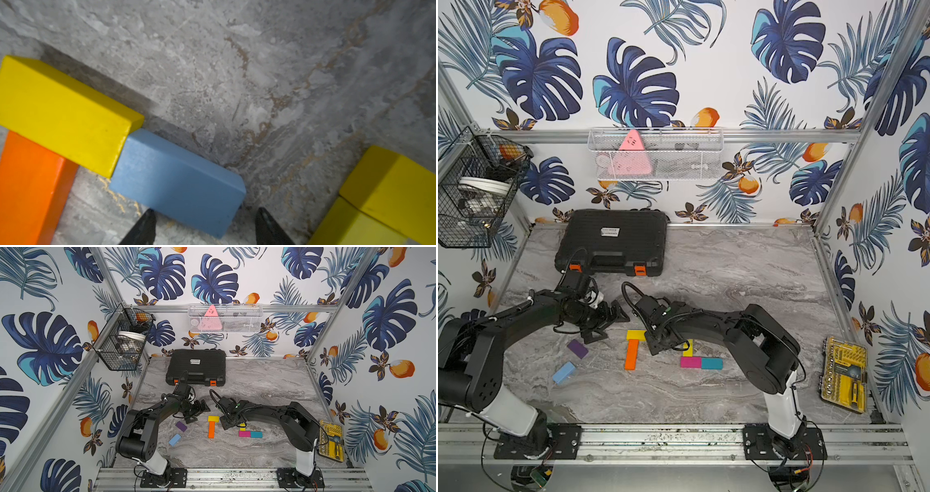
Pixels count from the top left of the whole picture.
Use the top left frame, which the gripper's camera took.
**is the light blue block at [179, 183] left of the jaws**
Yep

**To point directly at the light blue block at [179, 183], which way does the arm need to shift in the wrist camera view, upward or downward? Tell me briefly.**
Needs to go up.

